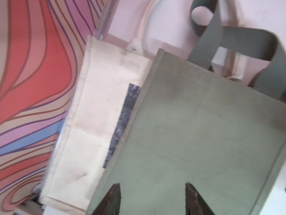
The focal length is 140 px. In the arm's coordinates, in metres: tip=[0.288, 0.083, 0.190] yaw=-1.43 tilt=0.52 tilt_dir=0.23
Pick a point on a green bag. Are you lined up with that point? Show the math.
Green bag: at (199, 131)
Going straight down, the gripper lands at: (156, 148)
Offset right in the image ≈ 0.075 m
Offset up in the image ≈ 0.029 m
Image right, in the arm's axes = (cos(yaw), sin(yaw)) = (cos(-1.43), sin(-1.43)) = (0.140, -0.990)
Image up, in the arm's axes = (-sin(yaw), cos(yaw)) = (0.990, 0.140)
Move = offset right × image right + offset up × image up = 0.075 × (0.140, -0.990) + 0.029 × (0.990, 0.140) = (0.039, -0.070) m
Goal = tip + move = (0.288, 0.083) + (0.039, -0.070) = (0.327, 0.013) m
Distance to move = √(0.039² + (-0.070)²) = 0.080 m
Lined up (within 0.02 m)? 0.080 ≥ 0.02, so no
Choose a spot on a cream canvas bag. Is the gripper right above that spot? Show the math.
Cream canvas bag: at (98, 121)
Going straight down, the gripper lands at: (156, 148)
Offset right in the image ≈ -0.115 m
Offset up in the image ≈ 0.048 m
Image right, in the arm's axes = (cos(yaw), sin(yaw)) = (cos(-1.43), sin(-1.43)) = (0.140, -0.990)
Image up, in the arm's axes = (-sin(yaw), cos(yaw)) = (0.990, 0.140)
Move = offset right × image right + offset up × image up = -0.115 × (0.140, -0.990) + 0.048 × (0.990, 0.140) = (0.031, 0.121) m
Goal = tip + move = (0.288, 0.083) + (0.031, 0.121) = (0.319, 0.204) m
Distance to move = √(0.031² + 0.121²) = 0.125 m
Lined up (within 0.02 m)? 0.125 ≥ 0.02, so no
